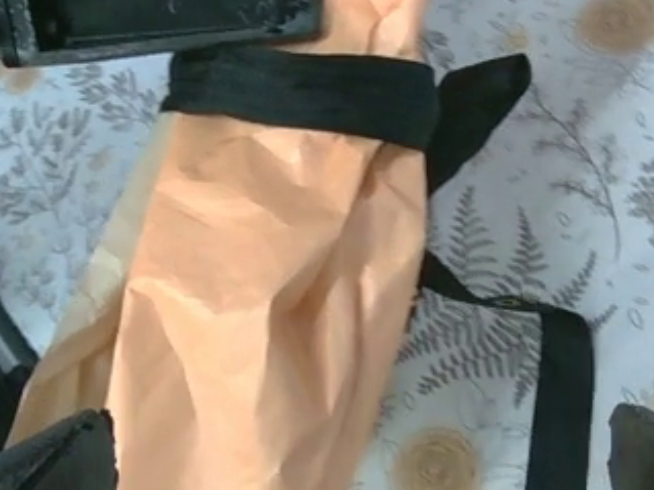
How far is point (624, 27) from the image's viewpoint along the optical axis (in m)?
0.43

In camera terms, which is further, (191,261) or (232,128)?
(232,128)

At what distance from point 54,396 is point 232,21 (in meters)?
0.12

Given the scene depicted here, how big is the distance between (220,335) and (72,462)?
10.0 centimetres

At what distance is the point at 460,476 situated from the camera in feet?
1.22

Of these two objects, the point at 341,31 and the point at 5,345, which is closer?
the point at 341,31

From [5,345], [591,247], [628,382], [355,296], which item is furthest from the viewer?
[5,345]

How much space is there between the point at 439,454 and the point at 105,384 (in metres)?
0.17

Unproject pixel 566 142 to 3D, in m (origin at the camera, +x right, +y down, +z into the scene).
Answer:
(0.114, -0.048, 0.422)

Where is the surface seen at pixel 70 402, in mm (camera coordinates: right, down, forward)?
(-77, 48, 266)

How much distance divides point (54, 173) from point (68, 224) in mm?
45

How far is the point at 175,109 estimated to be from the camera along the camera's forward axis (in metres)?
0.26

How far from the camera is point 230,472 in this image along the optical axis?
230 millimetres

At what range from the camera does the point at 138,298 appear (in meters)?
0.23

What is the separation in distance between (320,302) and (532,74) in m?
0.23

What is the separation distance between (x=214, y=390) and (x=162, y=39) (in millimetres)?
97

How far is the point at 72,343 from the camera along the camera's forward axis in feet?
0.86

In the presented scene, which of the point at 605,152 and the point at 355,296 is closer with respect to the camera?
the point at 355,296

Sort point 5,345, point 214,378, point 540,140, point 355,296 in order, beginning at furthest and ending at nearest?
point 5,345
point 540,140
point 355,296
point 214,378

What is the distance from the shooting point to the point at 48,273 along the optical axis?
0.54 meters

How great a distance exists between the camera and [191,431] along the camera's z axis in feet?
0.77

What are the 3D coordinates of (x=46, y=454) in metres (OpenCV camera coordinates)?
(-0.038, 0.029, 0.121)

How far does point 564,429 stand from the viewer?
0.36 metres
